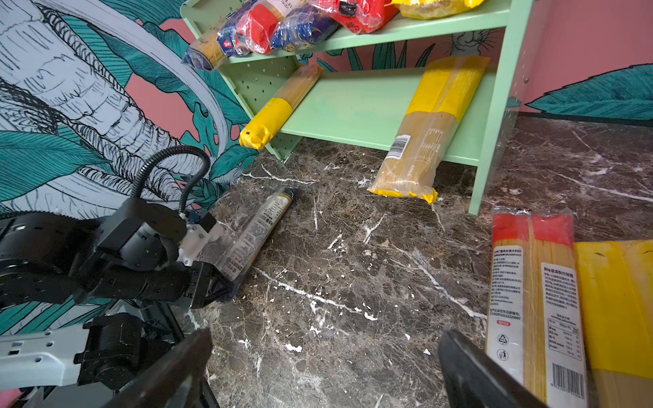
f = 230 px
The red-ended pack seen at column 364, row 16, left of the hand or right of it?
right
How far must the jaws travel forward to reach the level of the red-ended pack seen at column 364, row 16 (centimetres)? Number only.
22.0
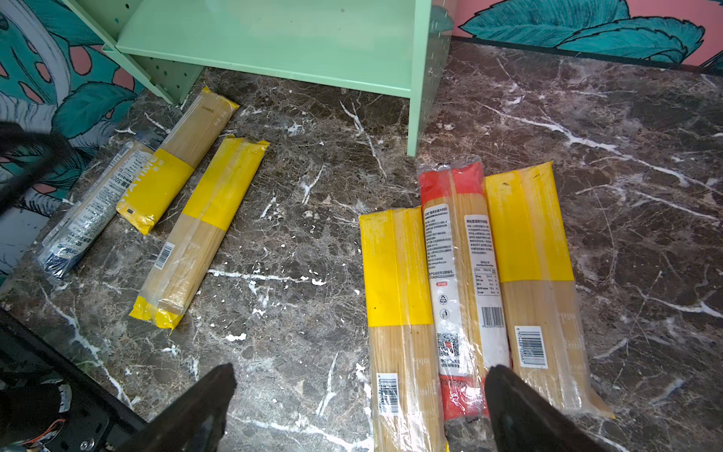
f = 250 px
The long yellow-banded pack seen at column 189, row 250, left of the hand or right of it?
left
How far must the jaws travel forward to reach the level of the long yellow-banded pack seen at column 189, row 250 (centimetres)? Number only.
26.8
